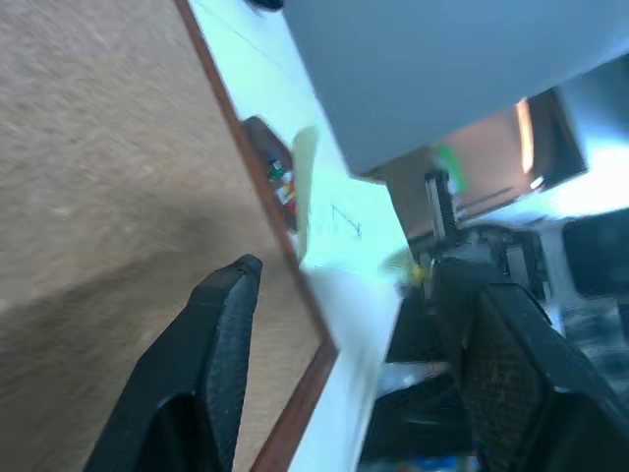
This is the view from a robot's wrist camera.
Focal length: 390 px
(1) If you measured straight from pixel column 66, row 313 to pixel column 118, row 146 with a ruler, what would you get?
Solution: Just about 3.0 inches.
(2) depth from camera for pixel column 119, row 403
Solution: I'd estimate 2.4 inches.
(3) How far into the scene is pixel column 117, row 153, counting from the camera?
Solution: I'd estimate 6.1 inches.
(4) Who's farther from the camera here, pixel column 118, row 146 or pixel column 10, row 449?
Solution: I think pixel column 118, row 146.
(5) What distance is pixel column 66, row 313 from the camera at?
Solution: 4.3 inches.
